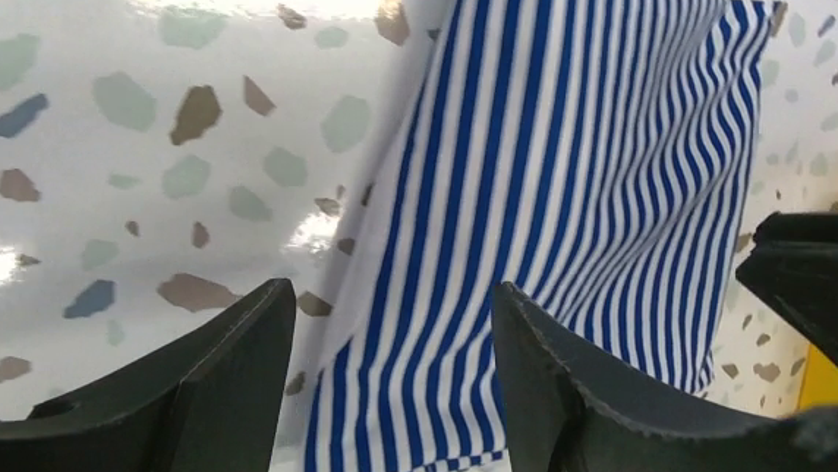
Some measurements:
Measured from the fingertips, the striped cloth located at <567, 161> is 0.097m away.
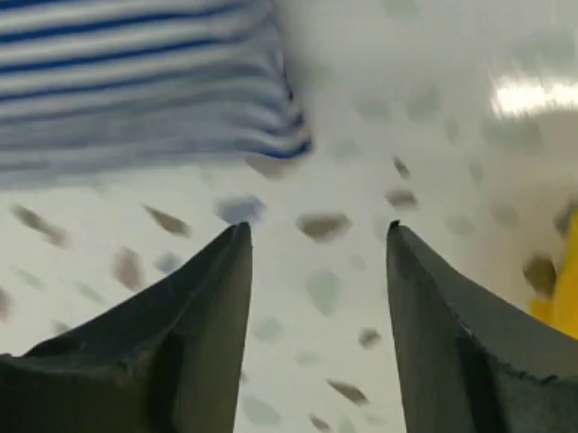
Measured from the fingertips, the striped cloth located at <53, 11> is 0.124m away.
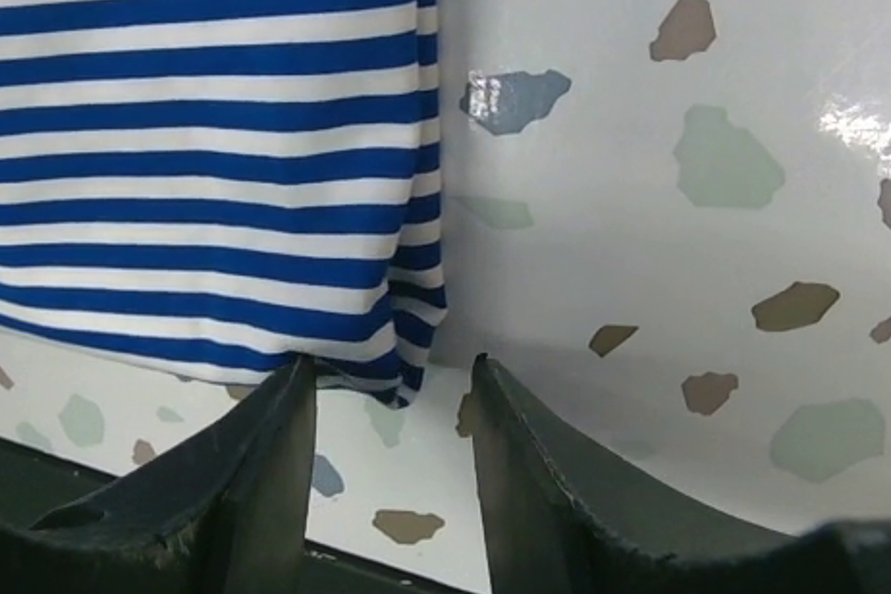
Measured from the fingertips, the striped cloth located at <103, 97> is 0.080m away.
